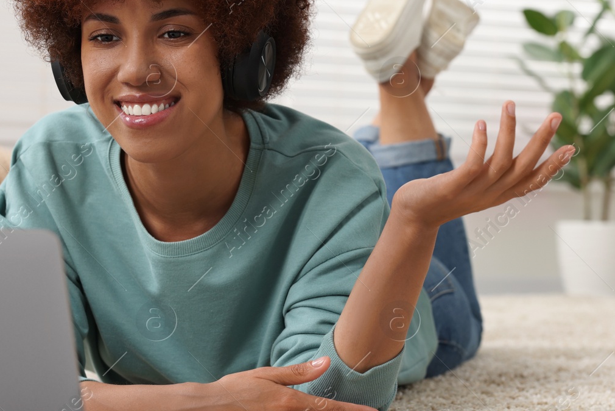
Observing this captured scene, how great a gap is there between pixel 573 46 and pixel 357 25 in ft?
6.20

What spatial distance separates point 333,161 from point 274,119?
0.44ft

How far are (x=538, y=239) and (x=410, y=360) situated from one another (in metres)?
2.26

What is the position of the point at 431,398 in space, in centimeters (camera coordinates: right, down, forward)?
(17, 27, 115)

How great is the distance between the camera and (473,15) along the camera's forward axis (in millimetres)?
1593

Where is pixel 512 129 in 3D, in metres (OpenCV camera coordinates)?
(0.18, -0.07, 0.73)

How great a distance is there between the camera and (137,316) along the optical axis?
1.04m

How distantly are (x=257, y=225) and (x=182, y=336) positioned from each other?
0.57ft

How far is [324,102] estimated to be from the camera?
9.71 feet

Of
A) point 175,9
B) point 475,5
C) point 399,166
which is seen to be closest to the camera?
point 175,9

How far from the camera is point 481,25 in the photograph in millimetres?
3354

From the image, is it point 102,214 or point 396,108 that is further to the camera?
point 396,108

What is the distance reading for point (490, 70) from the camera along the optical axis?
3.35 m

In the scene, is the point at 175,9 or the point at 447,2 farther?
the point at 447,2

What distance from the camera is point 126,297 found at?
1.03m

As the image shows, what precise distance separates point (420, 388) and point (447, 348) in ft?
0.61

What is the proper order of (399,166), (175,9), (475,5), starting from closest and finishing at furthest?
1. (175,9)
2. (399,166)
3. (475,5)

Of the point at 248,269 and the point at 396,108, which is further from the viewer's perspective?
the point at 396,108

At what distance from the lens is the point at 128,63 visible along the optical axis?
0.89m

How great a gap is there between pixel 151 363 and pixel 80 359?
0.30ft

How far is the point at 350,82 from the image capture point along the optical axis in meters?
3.02

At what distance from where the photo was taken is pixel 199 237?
988mm

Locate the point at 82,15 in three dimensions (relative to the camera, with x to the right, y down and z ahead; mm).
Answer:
(-262, -221, 939)
